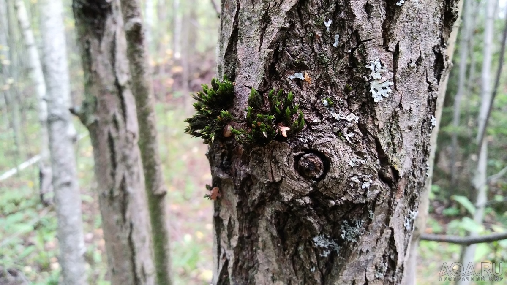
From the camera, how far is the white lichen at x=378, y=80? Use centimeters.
That's 19.9cm.

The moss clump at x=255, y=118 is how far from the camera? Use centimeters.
20.2cm or so.

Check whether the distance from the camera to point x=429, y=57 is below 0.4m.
yes

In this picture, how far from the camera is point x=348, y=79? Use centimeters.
It's roughly 20.1cm from the lens.

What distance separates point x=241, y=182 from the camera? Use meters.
Roughly 0.218m from the viewpoint.

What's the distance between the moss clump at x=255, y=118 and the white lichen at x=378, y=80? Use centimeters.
It comes to 7.5cm.

